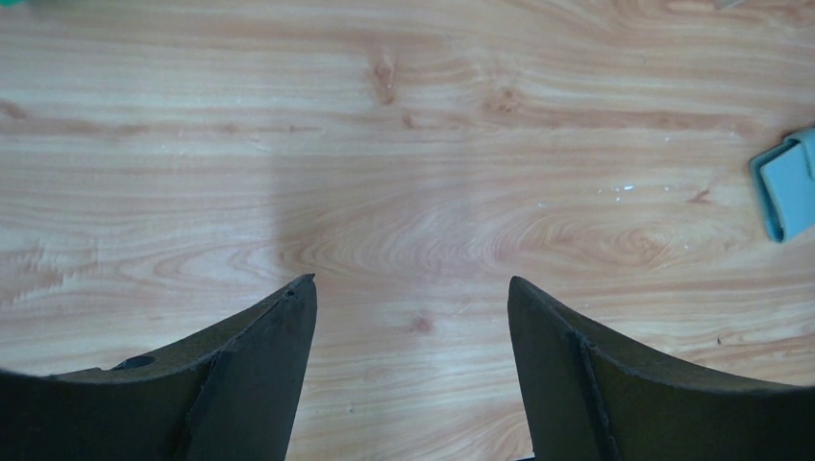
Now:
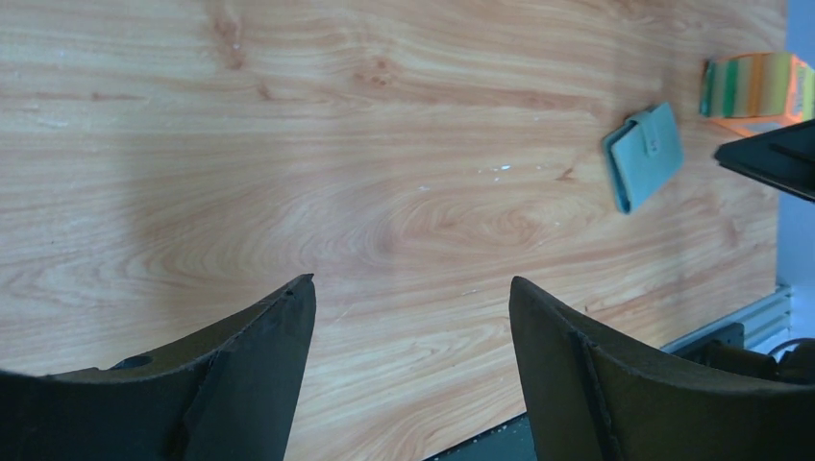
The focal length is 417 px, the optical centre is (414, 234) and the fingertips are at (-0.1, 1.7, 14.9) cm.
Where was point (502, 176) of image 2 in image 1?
[624, 196]
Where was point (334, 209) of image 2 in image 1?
[459, 220]
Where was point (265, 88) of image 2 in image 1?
[409, 118]
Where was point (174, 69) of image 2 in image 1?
[343, 106]
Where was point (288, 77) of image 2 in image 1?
[428, 108]
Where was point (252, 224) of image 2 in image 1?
[391, 228]
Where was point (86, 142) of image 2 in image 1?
[282, 162]
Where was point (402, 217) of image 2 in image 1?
[519, 230]
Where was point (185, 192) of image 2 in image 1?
[344, 200]
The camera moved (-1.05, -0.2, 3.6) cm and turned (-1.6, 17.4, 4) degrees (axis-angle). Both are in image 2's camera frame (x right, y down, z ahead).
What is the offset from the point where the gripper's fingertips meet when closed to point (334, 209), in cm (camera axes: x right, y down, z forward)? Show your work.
In image 1: (459, 220)
Lens distortion: small
With the camera's turn undone = (459, 220) rotated by (1.6, -17.4, -4) degrees = (330, 209)
Shift in x = 330 - 334 = -4 px, too small to triangulate
Depth by eye: about 25.5 cm
Right of the camera = (x - centre x) * depth / focal length = (334 - 414) * 25.5 / 417 = -4.9 cm
Down from the camera = (y - centre y) * depth / focal length = (209 - 234) * 25.5 / 417 = -1.5 cm
From the fingertips = (right, down, depth) - fingertips = (-4.9, -1.5, 25.5) - (-0.1, 1.7, 14.9) = (-4.8, -3.2, 10.6) cm
Would closing now pinch that exact spot? no
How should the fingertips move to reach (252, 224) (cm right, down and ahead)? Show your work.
In image 1: (391, 228)
Lens distortion: small
With the camera's turn undone = (391, 228) rotated by (1.6, -17.4, -4) degrees = (257, 222)
Shift in x = 257 - 252 = 5 px, too small to triangulate
Depth by eye: about 23.0 cm
Right of the camera = (x - centre x) * depth / focal length = (252 - 414) * 23.0 / 417 = -8.9 cm
Down from the camera = (y - centre y) * depth / focal length = (224 - 234) * 23.0 / 417 = -0.6 cm
From the fingertips = (right, down, depth) - fingertips = (-8.9, -0.6, 23.0) - (-0.1, 1.7, 14.9) = (-8.8, -2.3, 8.1) cm
Would closing now pinch that exact spot? no
